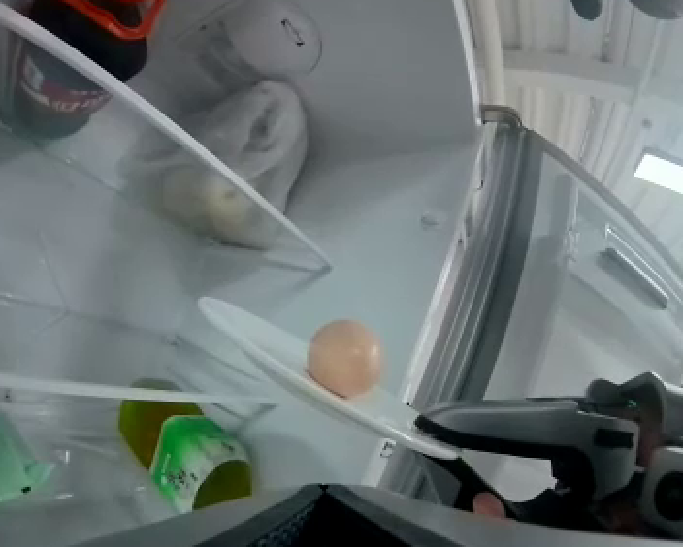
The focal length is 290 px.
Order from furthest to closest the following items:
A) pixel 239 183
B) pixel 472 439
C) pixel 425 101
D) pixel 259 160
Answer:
pixel 259 160 > pixel 425 101 > pixel 239 183 > pixel 472 439

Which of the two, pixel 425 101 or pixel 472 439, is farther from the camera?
pixel 425 101

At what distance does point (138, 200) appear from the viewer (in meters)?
0.416

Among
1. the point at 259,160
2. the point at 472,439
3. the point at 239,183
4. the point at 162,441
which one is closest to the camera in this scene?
the point at 472,439

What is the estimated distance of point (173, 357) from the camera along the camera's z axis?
0.469 meters

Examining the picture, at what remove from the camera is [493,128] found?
398 mm

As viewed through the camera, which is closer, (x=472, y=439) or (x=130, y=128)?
(x=472, y=439)

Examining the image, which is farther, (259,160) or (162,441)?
(259,160)

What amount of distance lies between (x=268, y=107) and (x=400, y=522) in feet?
1.441

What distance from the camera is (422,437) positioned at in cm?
12.0

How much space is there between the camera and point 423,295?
33.8 centimetres

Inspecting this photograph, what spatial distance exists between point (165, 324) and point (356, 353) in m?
0.471

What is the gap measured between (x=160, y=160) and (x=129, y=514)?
23.07 inches

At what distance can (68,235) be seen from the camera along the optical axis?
32.9 cm

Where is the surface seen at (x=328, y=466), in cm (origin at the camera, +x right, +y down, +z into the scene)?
(-1.3, 22.8, 29.8)

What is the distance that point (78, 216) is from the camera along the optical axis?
339 millimetres

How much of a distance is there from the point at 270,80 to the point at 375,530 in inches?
18.31

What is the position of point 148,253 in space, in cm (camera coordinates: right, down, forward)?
(-32.0, -4.6, 44.2)

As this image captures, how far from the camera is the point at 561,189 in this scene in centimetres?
33.3

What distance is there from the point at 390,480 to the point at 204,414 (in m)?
0.303

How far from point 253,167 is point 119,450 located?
0.477 meters

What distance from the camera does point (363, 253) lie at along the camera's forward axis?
1.287 ft

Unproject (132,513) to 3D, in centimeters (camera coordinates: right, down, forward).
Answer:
(-36.5, 39.4, 32.3)
